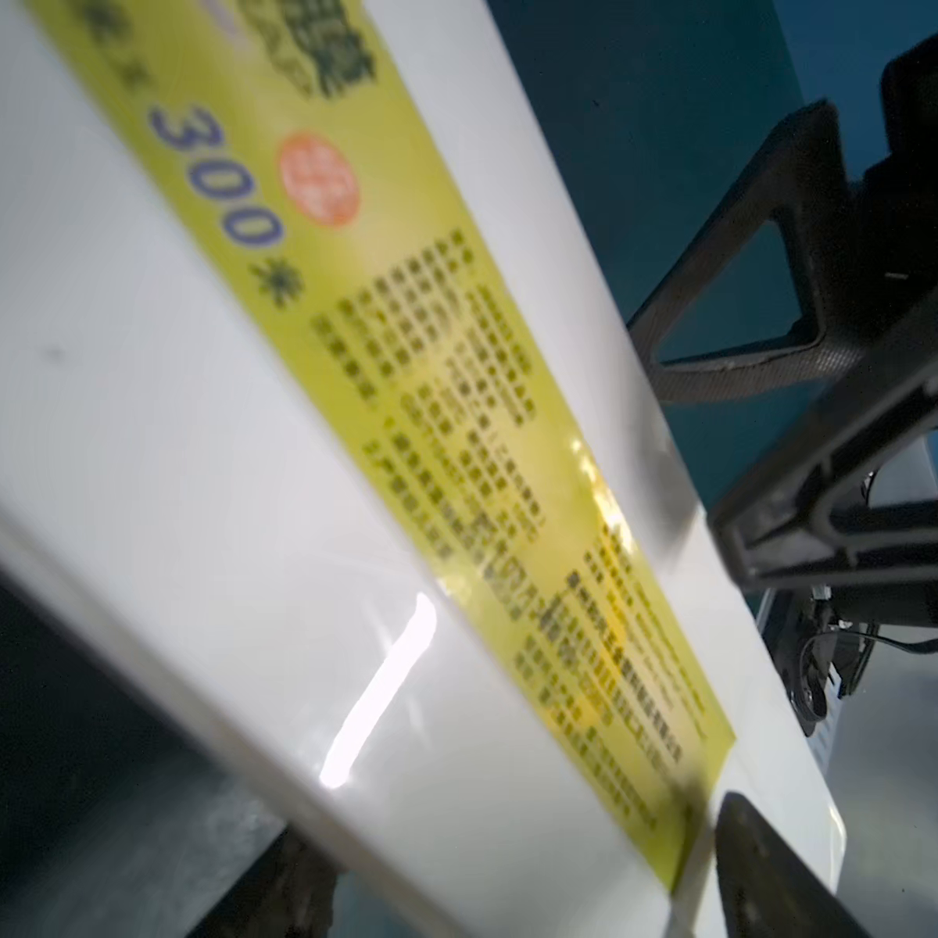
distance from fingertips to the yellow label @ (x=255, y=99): 10.1 centimetres
